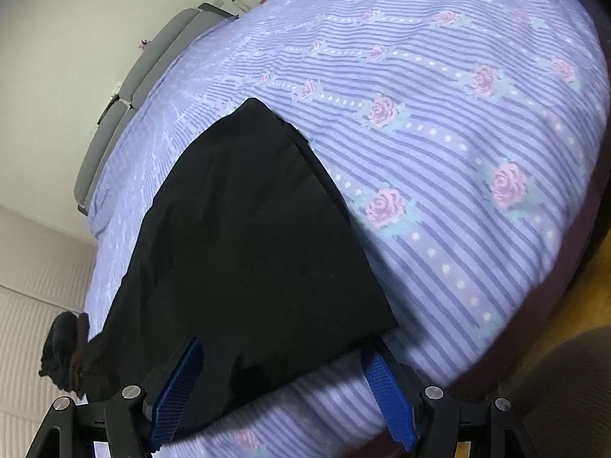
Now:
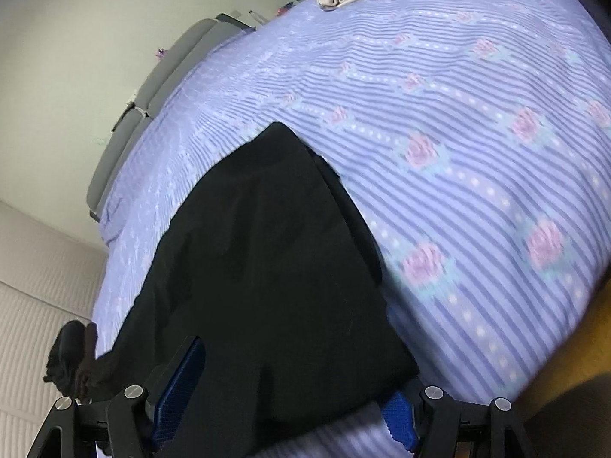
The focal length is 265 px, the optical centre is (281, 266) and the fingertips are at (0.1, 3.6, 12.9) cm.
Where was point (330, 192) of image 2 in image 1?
[300, 153]
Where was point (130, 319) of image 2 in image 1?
[118, 300]
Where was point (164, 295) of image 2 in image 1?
[148, 267]
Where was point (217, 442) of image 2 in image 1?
[197, 403]
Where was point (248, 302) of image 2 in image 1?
[223, 259]
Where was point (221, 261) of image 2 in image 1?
[199, 227]
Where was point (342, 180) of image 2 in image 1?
[310, 143]
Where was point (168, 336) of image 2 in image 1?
[152, 307]
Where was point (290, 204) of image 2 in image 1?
[261, 167]
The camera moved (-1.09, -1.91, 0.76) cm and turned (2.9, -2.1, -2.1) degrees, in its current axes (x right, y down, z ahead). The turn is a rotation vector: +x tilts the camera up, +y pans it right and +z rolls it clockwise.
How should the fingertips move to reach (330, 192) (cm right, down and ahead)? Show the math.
Match in image 1: (300, 153)
Lens distortion: too large to triangulate
Depth: about 15.2 cm
Right of the camera: about 2.9 cm
Down from the camera: about -4.5 cm
From the fingertips = (right, down, depth) - fingertips = (2.9, -4.5, 15.2) - (0.1, 3.6, 12.9) = (2.8, -8.1, 2.3) cm
Between the fingers? no
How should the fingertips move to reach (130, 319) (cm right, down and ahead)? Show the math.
Match in image 1: (118, 300)
Lens distortion: too large to triangulate
Depth: about 29.0 cm
Right of the camera: about -19.0 cm
Down from the camera: about 6.7 cm
From the fingertips = (right, down, depth) - fingertips = (-19.0, 6.7, 29.0) - (0.1, 3.6, 12.9) = (-19.1, 3.1, 16.1) cm
Between the fingers? no
